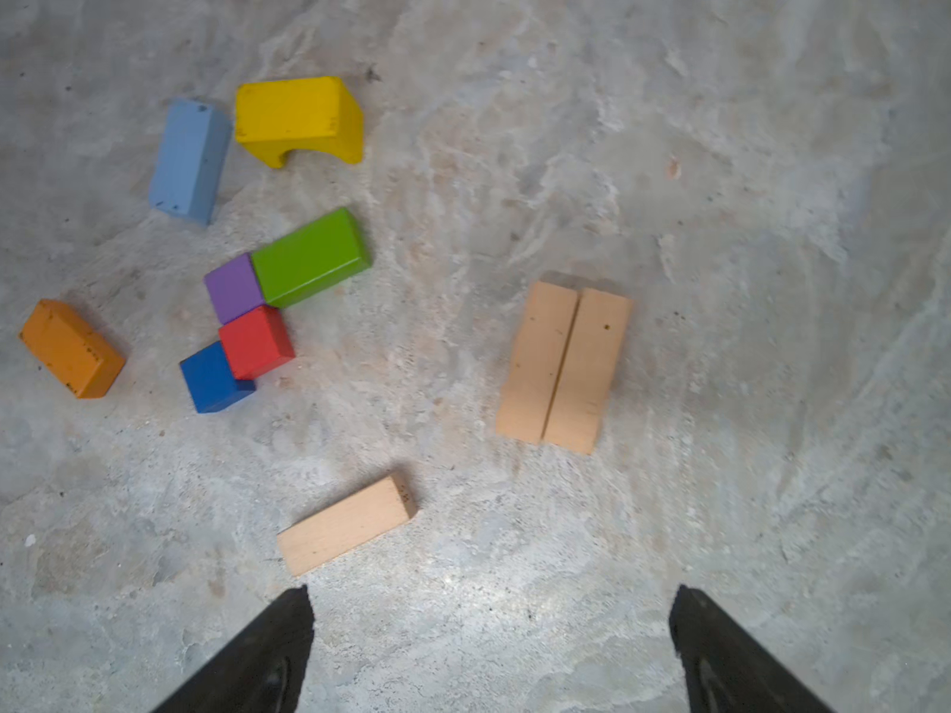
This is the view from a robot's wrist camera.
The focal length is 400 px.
> What would it take, sideways and vertically, for the arm to point at the green block at pixel 317,256?
Options: left: 9.2 cm, down: 4.7 cm | right: 9.2 cm, down: 4.7 cm | right: 9.2 cm, up: 4.7 cm | left: 9.2 cm, up: 4.7 cm
left: 9.2 cm, up: 4.7 cm
> Does the ray from the fingers go within 3 cm of the tan block at pixel 551,303?
Options: No | Yes
No
> How much left-right adjustment before the fingers are lined up with the yellow block at pixel 293,114?
Options: left: 9.8 cm | right: 9.8 cm
left: 9.8 cm
> How far do you have to raise or lower the gripper, in its own frame, to point straight at the purple cube at pixel 234,288?
Options: up: 3.1 cm | down: 3.1 cm
up: 3.1 cm
